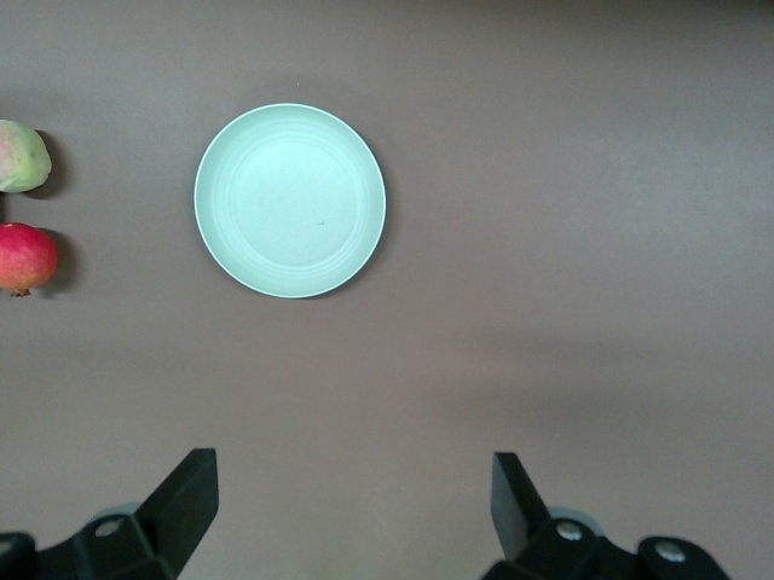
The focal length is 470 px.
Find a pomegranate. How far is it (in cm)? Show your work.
Location: (28, 250)
Edge pixels: (29, 226), (29, 293)
Size in the image = 293 - 226 = 67 px
Real size ≈ 7.9 cm
Distance from the camera = focal length × real size / size in the image = 470 × 7.9 / 67 = 55.4 cm
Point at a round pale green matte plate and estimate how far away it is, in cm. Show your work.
Location: (292, 204)
Edge pixels: (290, 104), (290, 297)
Size in the image = 297 - 104 = 193 px
Real size ≈ 22.5 cm
Distance from the camera = focal length × real size / size in the image = 470 × 22.5 / 193 = 54.8 cm
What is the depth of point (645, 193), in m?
0.561
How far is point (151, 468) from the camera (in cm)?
62.3
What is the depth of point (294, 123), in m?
0.547
